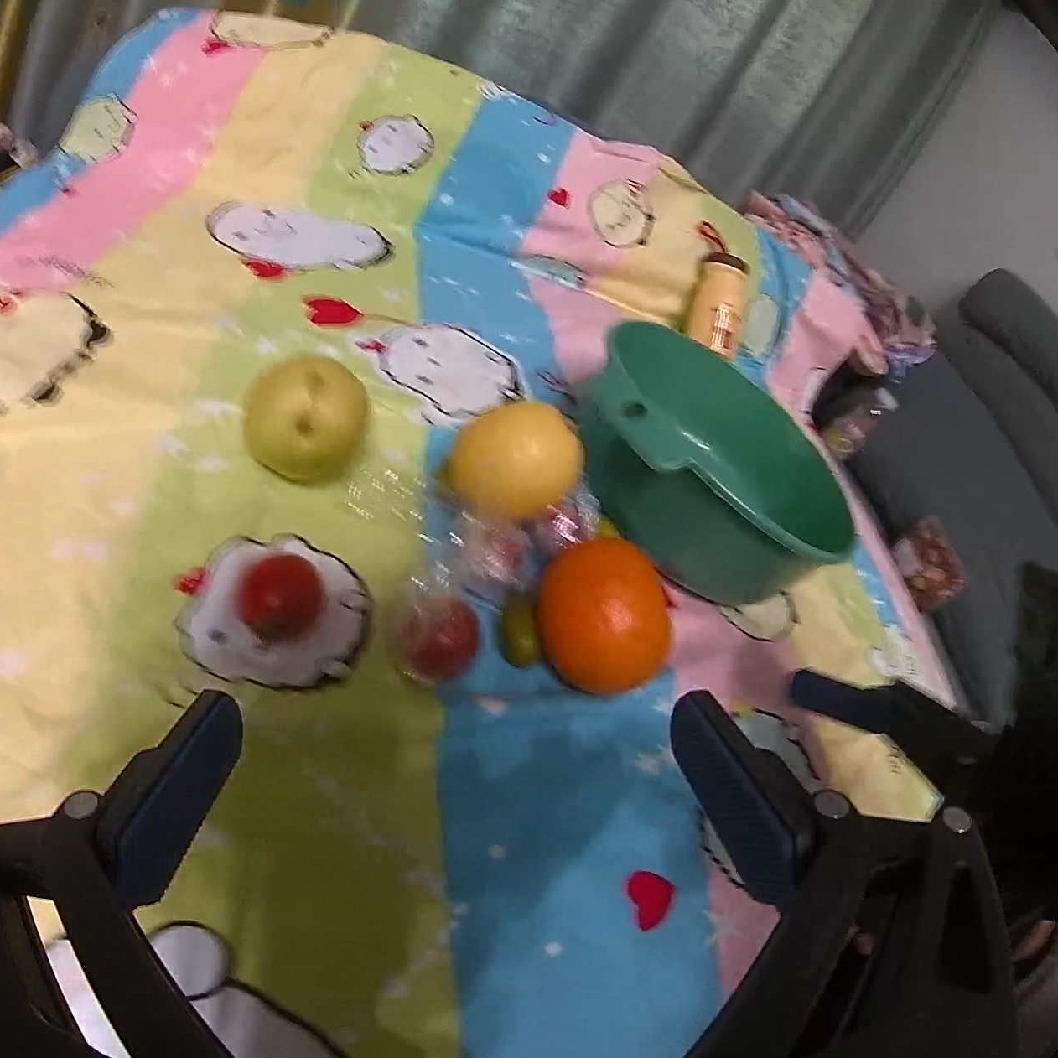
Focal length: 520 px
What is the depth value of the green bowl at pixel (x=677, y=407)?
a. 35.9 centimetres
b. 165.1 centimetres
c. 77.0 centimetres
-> a
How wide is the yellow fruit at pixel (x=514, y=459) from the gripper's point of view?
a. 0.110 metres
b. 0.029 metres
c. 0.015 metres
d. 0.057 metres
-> d
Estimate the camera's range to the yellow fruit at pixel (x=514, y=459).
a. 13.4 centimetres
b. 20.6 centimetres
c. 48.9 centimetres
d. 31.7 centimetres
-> b
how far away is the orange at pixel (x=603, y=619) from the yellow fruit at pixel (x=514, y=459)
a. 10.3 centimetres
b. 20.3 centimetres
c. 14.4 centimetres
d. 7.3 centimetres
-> d
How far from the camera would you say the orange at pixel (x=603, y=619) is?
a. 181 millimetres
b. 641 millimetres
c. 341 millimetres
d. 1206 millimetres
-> a
